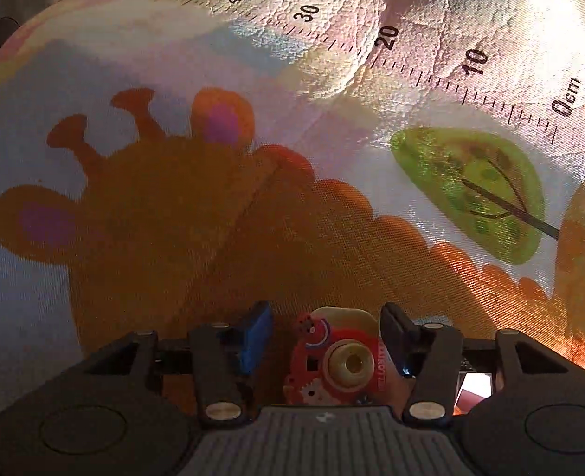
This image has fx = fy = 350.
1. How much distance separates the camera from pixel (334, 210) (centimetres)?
The depth is 20.2 centimetres.
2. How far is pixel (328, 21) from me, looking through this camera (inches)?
13.3 inches.
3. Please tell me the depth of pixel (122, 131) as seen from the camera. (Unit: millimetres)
Looks like 187 millimetres.
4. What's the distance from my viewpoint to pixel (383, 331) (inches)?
Around 5.2 inches.
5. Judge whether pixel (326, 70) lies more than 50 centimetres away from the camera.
no
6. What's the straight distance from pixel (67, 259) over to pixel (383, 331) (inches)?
About 6.3 inches apart.
